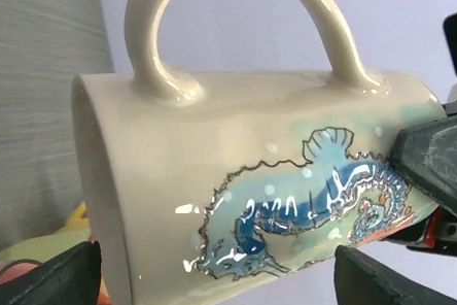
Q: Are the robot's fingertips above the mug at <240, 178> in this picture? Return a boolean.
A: False
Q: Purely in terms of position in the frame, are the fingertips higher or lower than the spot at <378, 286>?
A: Higher
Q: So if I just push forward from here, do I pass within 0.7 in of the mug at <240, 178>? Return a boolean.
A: False
